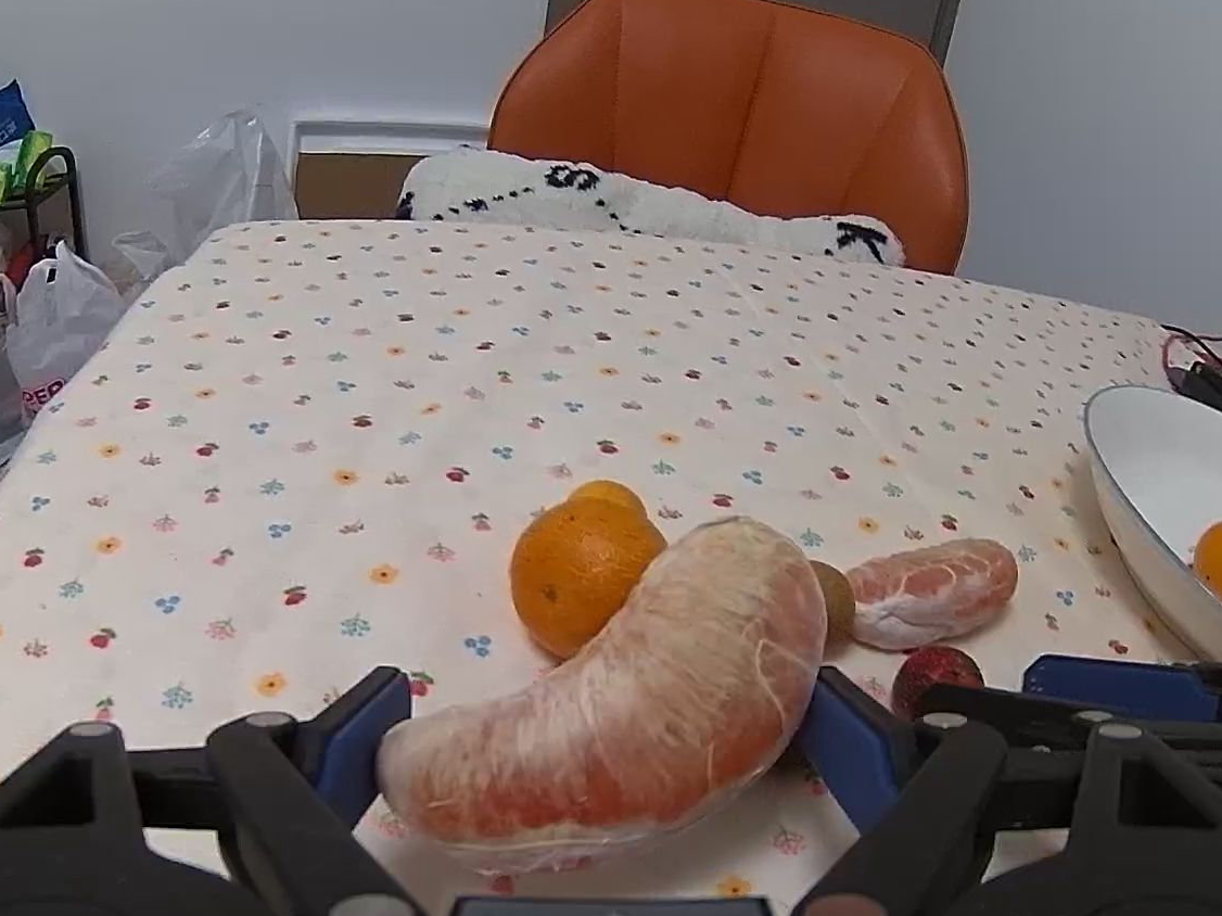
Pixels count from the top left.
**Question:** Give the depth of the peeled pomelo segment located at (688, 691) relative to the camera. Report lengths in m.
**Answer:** 0.130 m.

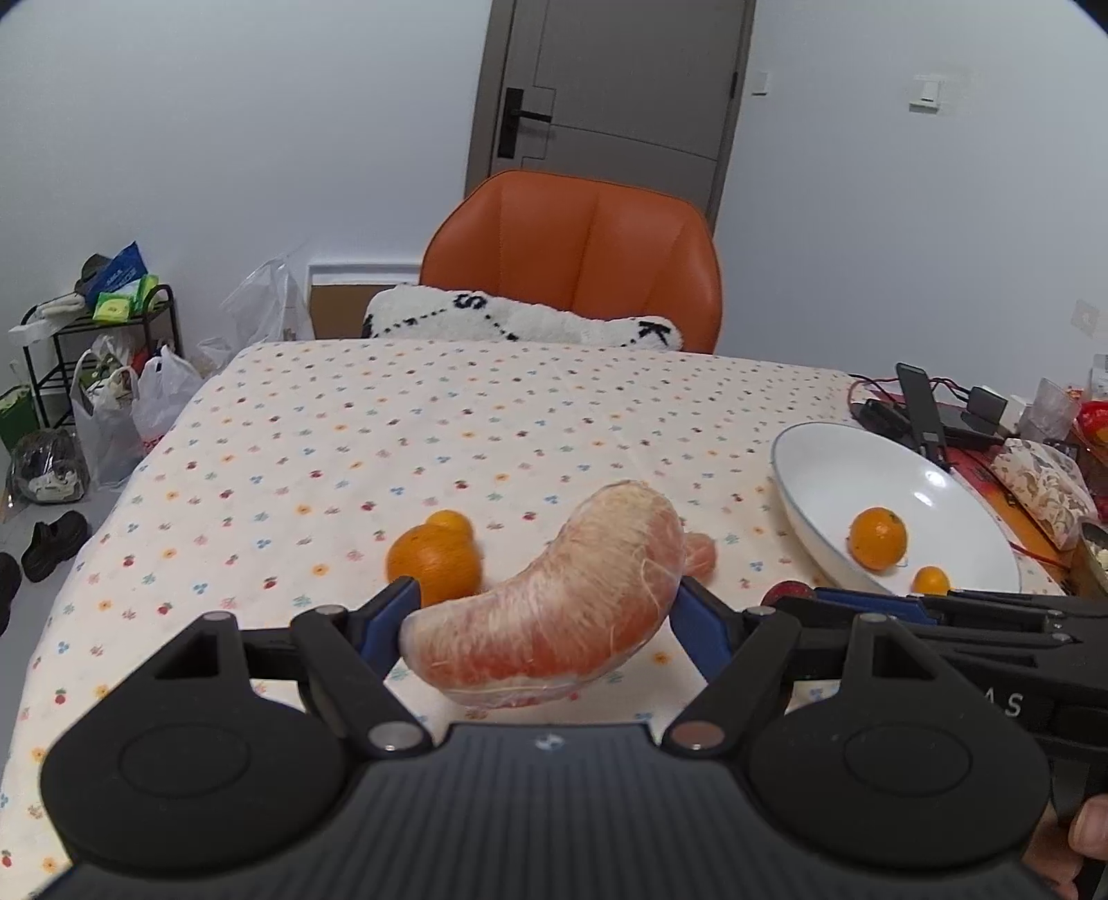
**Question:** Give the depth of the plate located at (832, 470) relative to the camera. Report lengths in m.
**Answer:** 0.342 m.

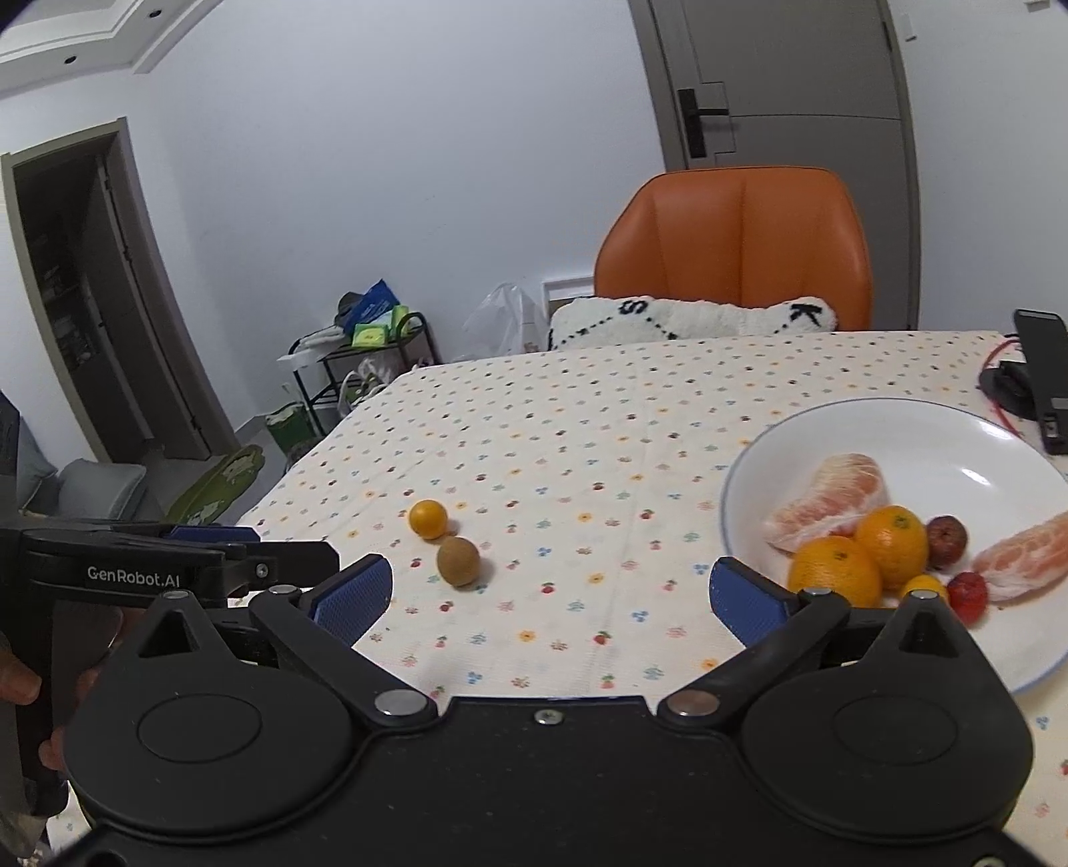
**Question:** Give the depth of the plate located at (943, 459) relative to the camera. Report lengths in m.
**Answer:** 0.226 m.

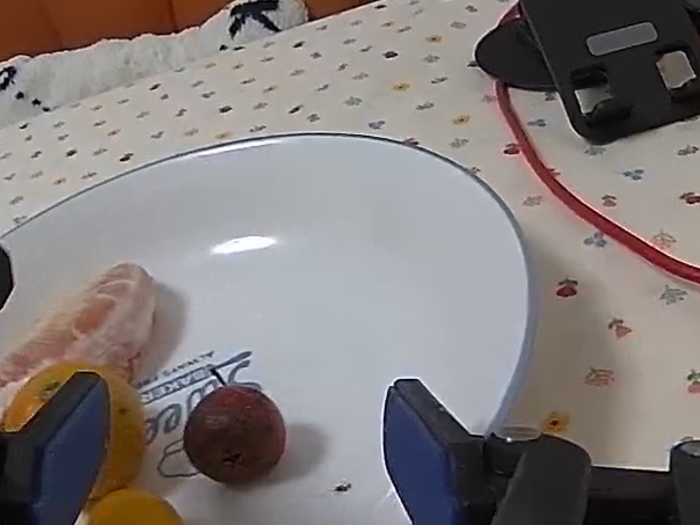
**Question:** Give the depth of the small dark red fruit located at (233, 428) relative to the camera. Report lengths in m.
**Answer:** 0.206 m.

